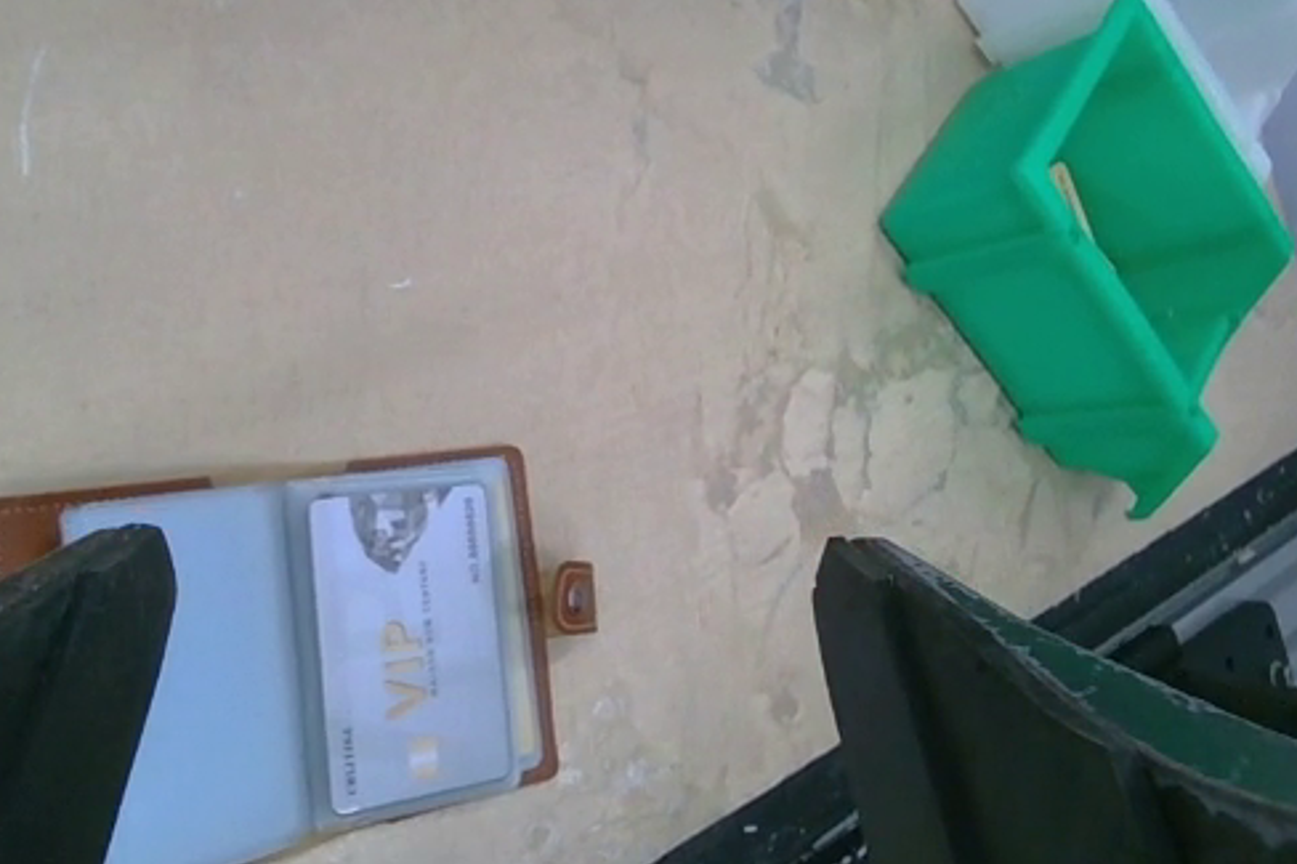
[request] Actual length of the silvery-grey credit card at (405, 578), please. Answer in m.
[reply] I'd guess 0.086 m.
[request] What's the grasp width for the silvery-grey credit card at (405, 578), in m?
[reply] Maybe 0.053 m.
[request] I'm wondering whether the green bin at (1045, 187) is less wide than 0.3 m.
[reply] yes
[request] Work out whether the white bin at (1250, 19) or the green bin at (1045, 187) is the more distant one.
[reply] The farther one is the white bin.
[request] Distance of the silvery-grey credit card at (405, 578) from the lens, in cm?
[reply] 33.0 cm.
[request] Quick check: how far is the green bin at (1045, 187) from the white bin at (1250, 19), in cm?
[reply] Around 24.0 cm, point to point.
